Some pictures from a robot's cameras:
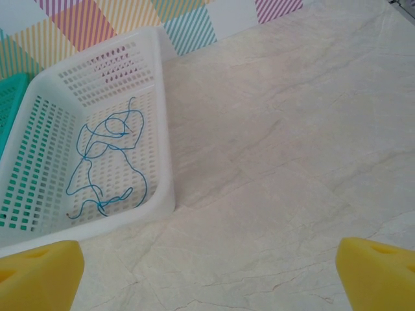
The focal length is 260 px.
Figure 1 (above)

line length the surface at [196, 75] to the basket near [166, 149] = 25.5 cm
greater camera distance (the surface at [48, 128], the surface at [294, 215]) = the surface at [48, 128]
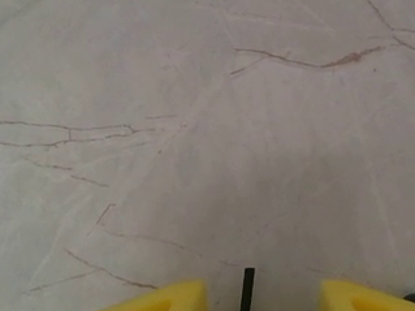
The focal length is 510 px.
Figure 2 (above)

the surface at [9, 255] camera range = 10.6 cm
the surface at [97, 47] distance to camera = 10.8 cm
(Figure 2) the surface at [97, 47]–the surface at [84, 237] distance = 3.9 cm
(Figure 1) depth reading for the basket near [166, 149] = 28.2 cm
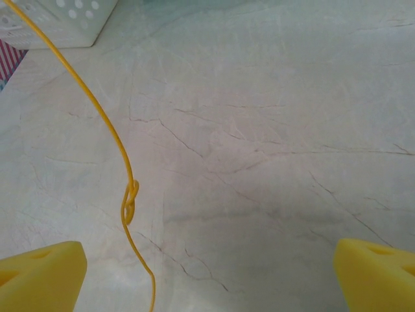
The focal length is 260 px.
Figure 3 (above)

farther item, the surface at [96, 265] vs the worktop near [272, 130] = the surface at [96, 265]
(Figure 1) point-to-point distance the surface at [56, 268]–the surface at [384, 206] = 31.8 cm
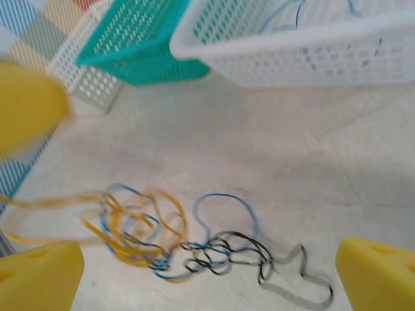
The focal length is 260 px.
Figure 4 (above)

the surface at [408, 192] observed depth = 19.1 cm
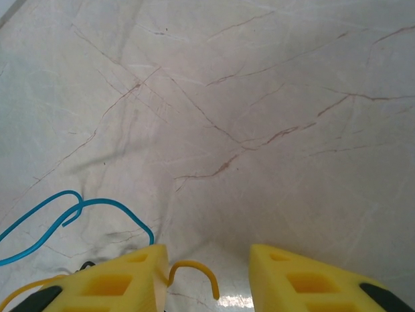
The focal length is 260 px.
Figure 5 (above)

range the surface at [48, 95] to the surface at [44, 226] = 7.9 cm
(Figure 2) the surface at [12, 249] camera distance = 10.6 cm
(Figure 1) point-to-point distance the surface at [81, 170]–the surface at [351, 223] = 42.1 cm
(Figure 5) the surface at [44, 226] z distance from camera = 15.9 cm
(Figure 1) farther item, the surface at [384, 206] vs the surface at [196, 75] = the surface at [196, 75]
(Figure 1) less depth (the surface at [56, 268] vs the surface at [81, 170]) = the surface at [56, 268]
